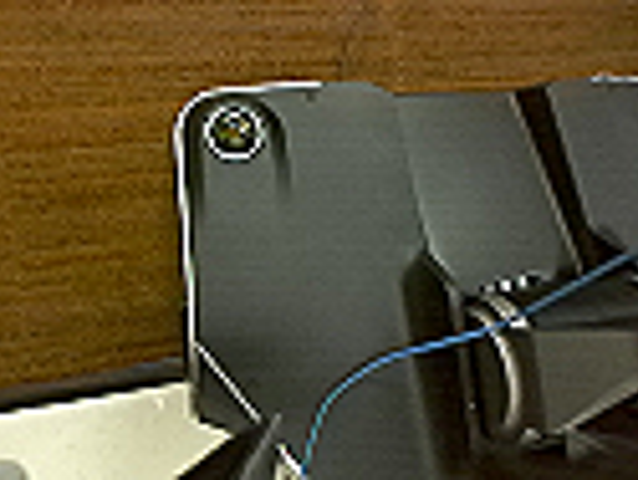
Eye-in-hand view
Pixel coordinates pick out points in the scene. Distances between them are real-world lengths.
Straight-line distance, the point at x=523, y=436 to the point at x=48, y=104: 69cm.
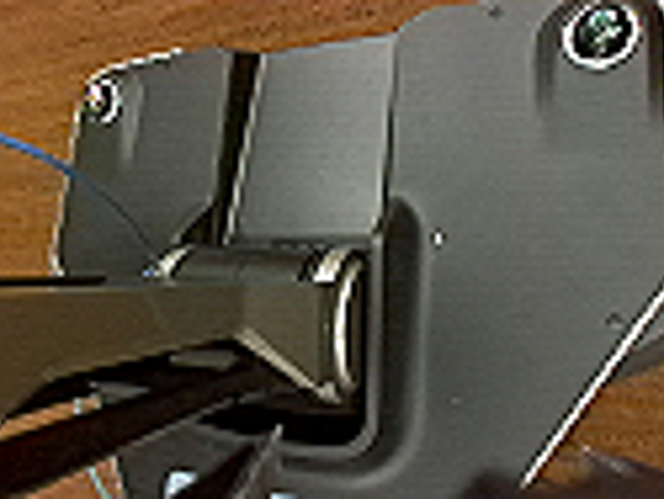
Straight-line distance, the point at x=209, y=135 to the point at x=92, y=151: 17cm.
